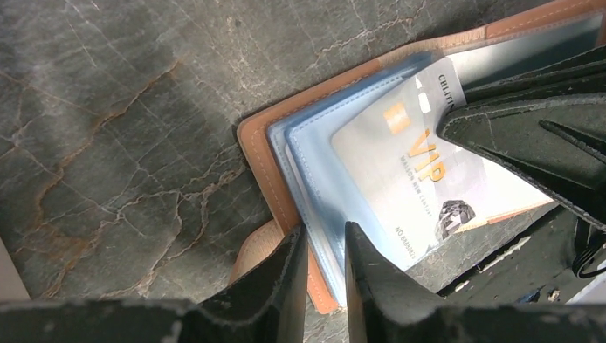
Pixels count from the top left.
Out of the surface at (x=500, y=206) and the surface at (x=179, y=260), the one further from the camera is the surface at (x=500, y=206).
The surface at (x=531, y=65) appears at a camera distance of 149 mm.
The surface at (x=140, y=67) sits 110 mm from the camera.
The real-world distance between the surface at (x=450, y=213) and the surface at (x=500, y=206) is approximately 33 mm.
